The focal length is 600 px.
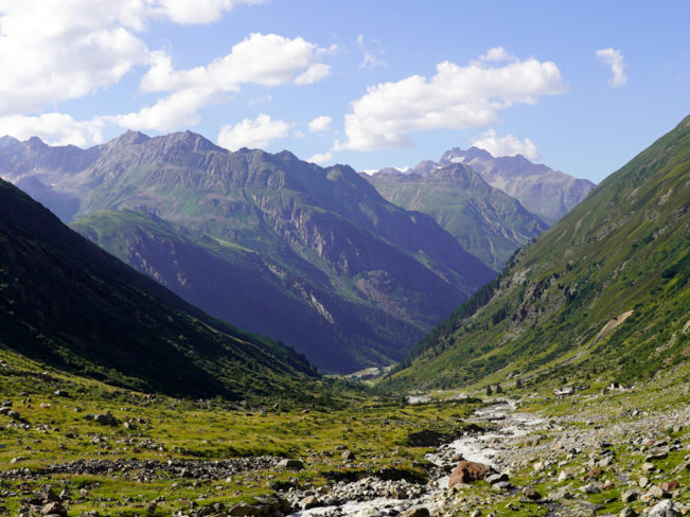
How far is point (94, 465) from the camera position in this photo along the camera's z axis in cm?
5898

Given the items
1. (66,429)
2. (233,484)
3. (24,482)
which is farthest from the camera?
(66,429)

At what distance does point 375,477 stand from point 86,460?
108ft

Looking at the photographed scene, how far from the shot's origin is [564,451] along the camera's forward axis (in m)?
64.4

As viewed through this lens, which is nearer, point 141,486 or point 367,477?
point 141,486

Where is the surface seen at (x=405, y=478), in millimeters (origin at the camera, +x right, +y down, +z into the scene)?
(6997, 26443, 70355)

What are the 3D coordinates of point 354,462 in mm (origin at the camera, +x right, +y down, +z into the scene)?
(1064, 27232, 77699)

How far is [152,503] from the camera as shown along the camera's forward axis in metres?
49.5

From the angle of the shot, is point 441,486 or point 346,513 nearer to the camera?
point 346,513

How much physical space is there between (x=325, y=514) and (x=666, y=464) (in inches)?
1045

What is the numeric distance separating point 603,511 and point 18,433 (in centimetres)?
6139

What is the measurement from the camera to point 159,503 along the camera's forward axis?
5025 cm

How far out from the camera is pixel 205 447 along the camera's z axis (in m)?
76.8

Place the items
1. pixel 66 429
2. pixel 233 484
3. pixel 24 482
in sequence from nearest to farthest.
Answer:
pixel 24 482
pixel 233 484
pixel 66 429

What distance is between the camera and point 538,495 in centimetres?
4511

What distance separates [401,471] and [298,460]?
1383cm

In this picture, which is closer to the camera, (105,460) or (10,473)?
(10,473)

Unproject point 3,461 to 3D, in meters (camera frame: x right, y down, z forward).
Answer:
(-33.07, 19.78, 54.39)

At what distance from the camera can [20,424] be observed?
230 ft

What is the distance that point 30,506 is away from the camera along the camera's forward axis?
43571 millimetres

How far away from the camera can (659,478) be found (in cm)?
3837

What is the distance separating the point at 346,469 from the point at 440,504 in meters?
25.8

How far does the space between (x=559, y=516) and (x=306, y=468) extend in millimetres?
40553
